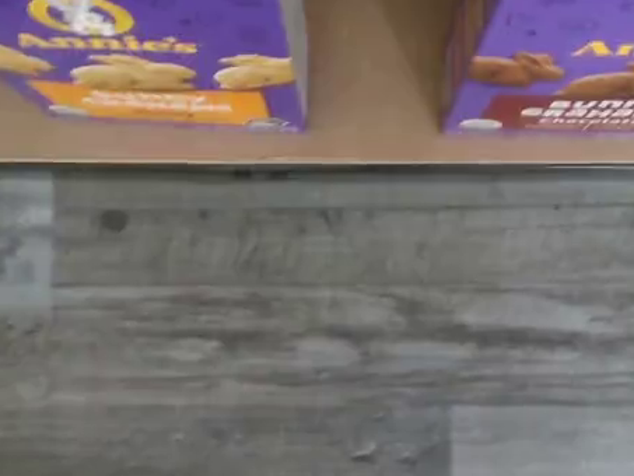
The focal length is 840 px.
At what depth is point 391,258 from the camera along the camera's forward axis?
0.52 metres

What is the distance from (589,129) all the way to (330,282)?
0.18 m

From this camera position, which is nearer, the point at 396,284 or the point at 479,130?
the point at 479,130

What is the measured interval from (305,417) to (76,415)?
5.57 inches

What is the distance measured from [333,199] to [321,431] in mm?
144

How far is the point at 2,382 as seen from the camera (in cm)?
52.3

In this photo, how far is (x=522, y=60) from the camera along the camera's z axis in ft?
1.10

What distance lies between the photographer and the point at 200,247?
52.8 cm

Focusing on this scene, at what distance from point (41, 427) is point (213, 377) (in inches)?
4.33

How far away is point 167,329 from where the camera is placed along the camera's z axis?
523 millimetres

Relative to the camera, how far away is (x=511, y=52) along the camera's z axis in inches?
12.83

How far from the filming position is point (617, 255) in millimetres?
518

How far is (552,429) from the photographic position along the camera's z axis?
50.8cm

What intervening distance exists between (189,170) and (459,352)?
203mm

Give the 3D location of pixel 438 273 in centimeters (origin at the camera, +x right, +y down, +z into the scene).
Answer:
(7.6, 2.2, 52.2)

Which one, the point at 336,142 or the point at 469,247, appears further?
the point at 469,247

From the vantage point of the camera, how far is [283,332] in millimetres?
521

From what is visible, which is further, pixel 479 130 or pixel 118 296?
pixel 118 296

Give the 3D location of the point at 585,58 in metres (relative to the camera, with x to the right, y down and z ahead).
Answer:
(0.103, -0.068, 0.327)

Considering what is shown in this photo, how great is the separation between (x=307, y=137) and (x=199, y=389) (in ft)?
0.56

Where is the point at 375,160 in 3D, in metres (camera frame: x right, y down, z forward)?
(0.032, -0.042, 0.462)
